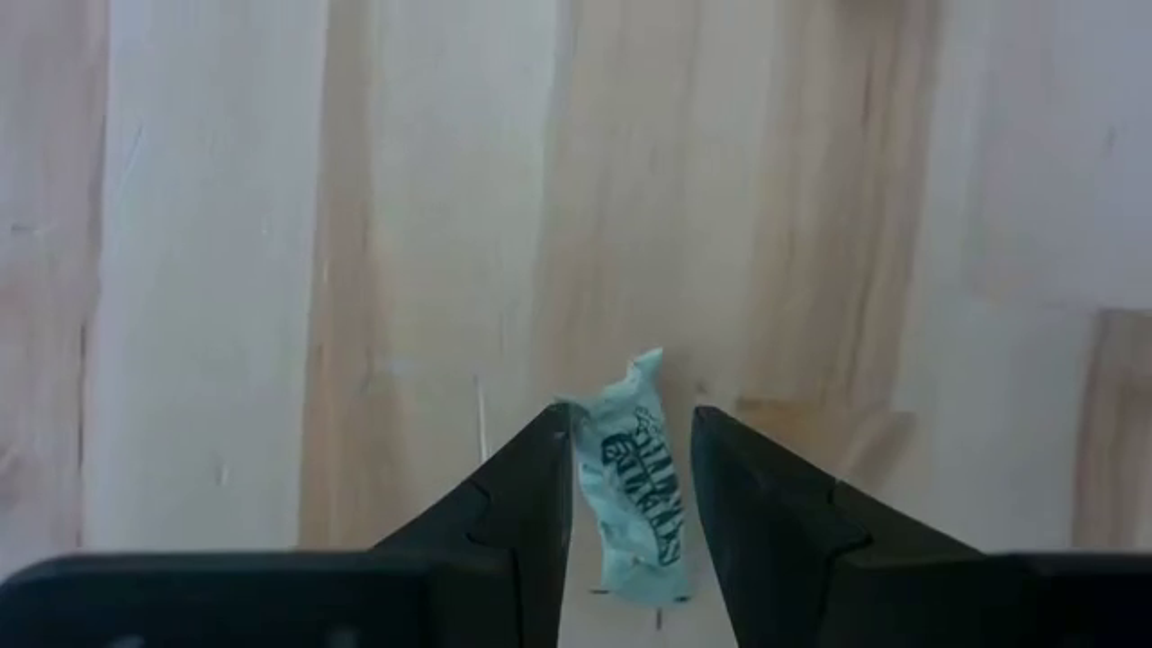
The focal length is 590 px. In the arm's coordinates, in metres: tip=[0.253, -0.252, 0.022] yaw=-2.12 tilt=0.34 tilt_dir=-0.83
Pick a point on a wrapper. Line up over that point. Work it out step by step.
Wrapper: pixel (634, 485)
Spot straight below the gripper: (630, 425)
Gap right in the picture ≈ 0.001 m
Gap up in the picture ≈ -0.011 m
Picture right, in the arm's axes = (cos(yaw), sin(yaw)) = (cos(-2.12), sin(-2.12)) = (-0.522, -0.853)
Picture up, in the arm's axes = (-sin(yaw), cos(yaw)) = (0.853, -0.522)
Move = gap right × picture right + gap up × picture up = 0.001 × (-0.522, -0.853) + (-0.011) × (0.853, -0.522) = (-0.010, 0.005) m
Goal = tip + move = (0.253, -0.252) + (-0.010, 0.005) = (0.243, -0.247) m
Distance to move = √((-0.010)² + 0.005²) = 0.011 m
Lined up to begin with (within 0.02 m)? 0.011 < 0.02, so yes
